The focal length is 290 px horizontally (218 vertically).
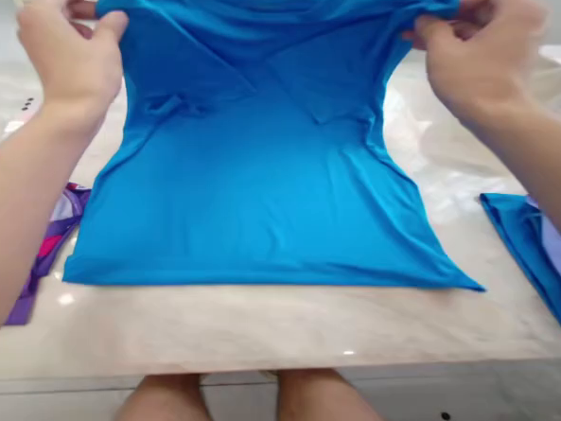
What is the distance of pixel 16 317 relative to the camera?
0.280 meters

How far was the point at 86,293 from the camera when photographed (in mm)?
313

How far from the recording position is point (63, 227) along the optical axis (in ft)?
1.102

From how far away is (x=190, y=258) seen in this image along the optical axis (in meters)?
0.351

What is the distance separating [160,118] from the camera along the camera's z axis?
1.345 ft

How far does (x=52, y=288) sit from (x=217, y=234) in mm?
211

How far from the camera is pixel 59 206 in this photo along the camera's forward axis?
35.4 centimetres

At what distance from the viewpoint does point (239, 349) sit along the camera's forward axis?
1.041 feet

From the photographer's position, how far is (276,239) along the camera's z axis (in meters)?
0.390

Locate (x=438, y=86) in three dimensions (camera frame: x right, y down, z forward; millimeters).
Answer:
(132, -142, 277)

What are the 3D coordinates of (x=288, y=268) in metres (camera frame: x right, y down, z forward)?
(0.006, 0.093, 0.370)

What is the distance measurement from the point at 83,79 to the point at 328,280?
364 millimetres

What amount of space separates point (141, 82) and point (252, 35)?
0.519ft

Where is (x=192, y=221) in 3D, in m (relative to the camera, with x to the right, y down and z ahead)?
(-0.120, 0.021, 0.384)

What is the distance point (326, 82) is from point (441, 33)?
0.174m

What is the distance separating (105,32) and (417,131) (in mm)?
759

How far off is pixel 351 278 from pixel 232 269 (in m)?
0.145

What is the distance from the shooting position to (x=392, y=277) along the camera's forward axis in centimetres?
39.2
